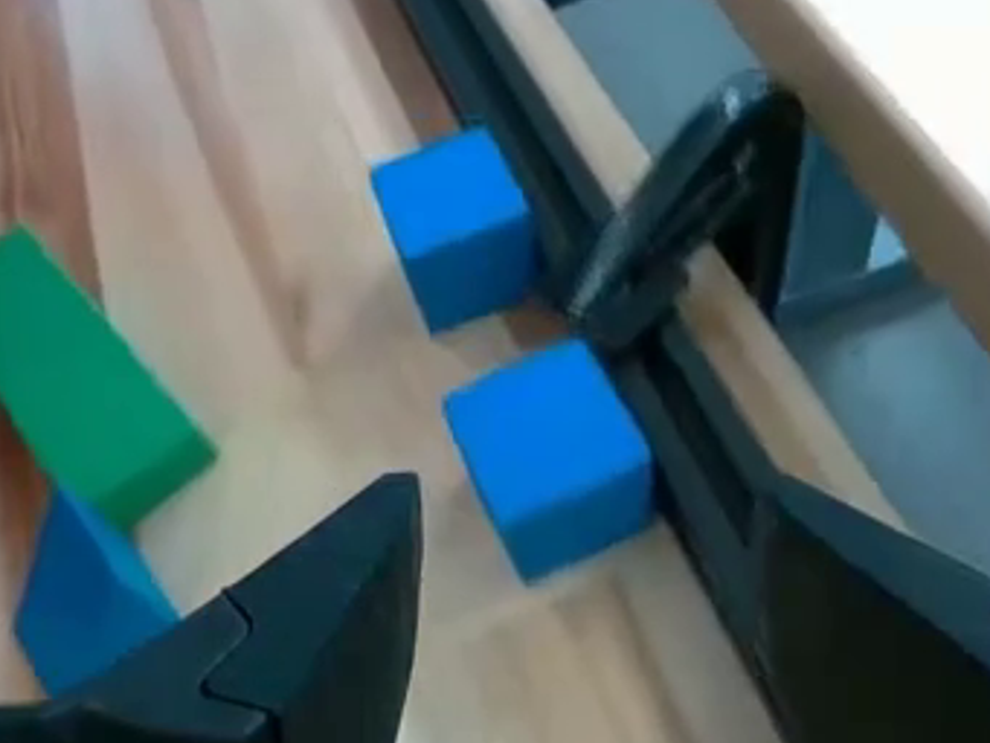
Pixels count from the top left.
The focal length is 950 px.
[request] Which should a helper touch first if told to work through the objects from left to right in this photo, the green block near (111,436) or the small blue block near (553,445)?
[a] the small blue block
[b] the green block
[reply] [b] the green block
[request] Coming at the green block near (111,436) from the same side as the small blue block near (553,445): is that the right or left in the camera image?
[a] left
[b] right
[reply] [b] right
